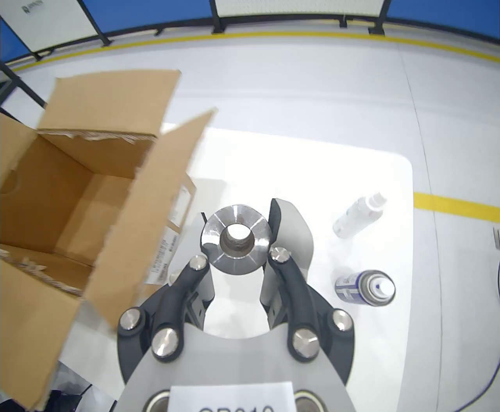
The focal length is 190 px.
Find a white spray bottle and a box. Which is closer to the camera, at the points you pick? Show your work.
White spray bottle: at (359, 216), depth ≈ 26.4 cm
Box: at (74, 203), depth ≈ 44.0 cm
Compare the depths: 26.4 < 44.0
Closer to the camera: white spray bottle
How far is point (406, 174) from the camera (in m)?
0.37
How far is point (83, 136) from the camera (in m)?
0.32
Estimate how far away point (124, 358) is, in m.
0.06
